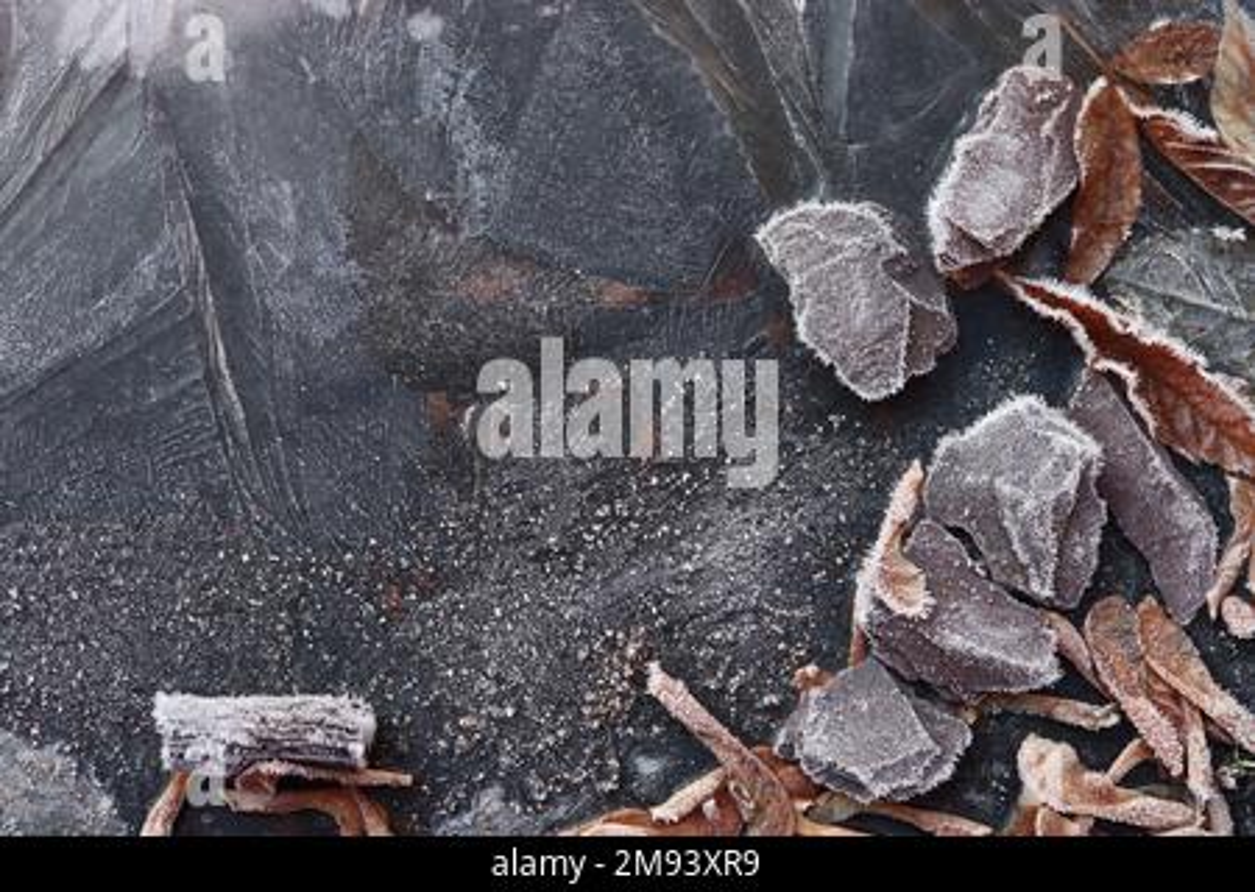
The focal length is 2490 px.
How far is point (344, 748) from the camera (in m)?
0.569
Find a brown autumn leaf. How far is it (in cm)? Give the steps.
Pixel: (1105, 182)
Edge pixels: (1091, 282), (1114, 85)
Size in pixels = √((1114 − 1091)² + (282 − 85)²) = 198 px
Actual size ≈ 4.6 cm
Distance from the camera = focal length × actual size ÷ size in pixels = 2490 × 4.6 ÷ 198 = 57.8 cm
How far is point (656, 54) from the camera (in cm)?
57.8
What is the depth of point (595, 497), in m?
0.582
